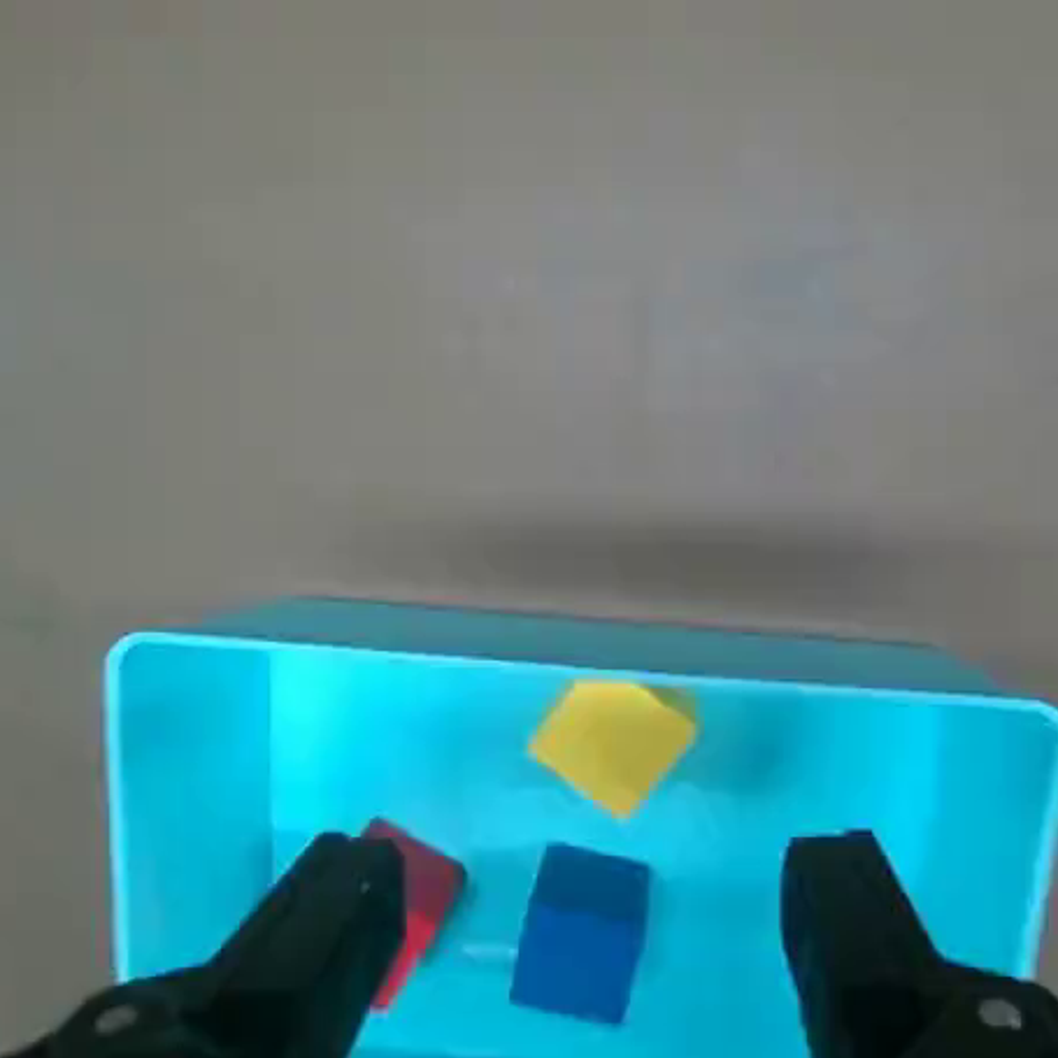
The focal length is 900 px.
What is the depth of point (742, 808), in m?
0.400
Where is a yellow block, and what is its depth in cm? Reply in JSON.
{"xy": [610, 738], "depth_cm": 34.3}
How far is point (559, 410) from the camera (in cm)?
37.3
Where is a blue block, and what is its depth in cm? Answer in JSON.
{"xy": [580, 959], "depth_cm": 35.9}
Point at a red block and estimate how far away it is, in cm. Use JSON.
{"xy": [433, 877], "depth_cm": 38.8}
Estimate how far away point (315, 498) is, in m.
0.382
